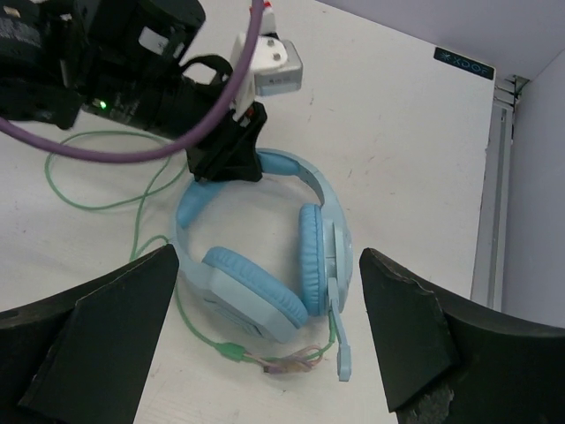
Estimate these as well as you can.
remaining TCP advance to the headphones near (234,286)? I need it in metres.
0.057m
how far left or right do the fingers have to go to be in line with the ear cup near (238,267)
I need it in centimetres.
left: 3.2cm
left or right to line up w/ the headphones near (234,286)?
left
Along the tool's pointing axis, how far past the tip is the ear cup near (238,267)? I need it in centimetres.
7.1cm
